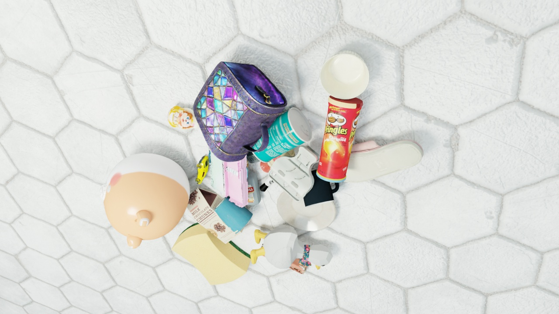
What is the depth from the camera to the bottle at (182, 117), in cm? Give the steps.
Opposite edges: (167, 118), (195, 118)
True size across the line of sight ≈ 8.0 cm
Apparent size = 195 - 167 = 28 px
Focal length ≈ 400 px
Distance = focal length * true size / apparent size = 400 * 8.0 / 28 = 114.3 cm
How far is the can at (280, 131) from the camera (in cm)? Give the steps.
Opposite edges: (253, 155), (306, 117)
True size across the line of sight ≈ 17.7 cm
Apparent size = sqrt((306 - 253)^2 + (155 - 117)^2) = 65 px
Distance = focal length * true size / apparent size = 400 * 17.7 / 65 = 108.9 cm
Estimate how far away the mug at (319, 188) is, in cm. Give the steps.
Opposite edges: (316, 170), (305, 206)
True size across the line of sight ≈ 10.9 cm
Apparent size = sqrt((316 - 305)^2 + (206 - 170)^2) = 38 px
Distance = focal length * true size / apparent size = 400 * 10.9 / 38 = 114.7 cm
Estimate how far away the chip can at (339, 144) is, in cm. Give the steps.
Opposite edges: (346, 99), (333, 182)
True size across the line of sight ≈ 21.8 cm
Apparent size = sqrt((346 - 333)^2 + (182 - 99)^2) = 84 px
Distance = focal length * true size / apparent size = 400 * 21.8 / 84 = 103.8 cm
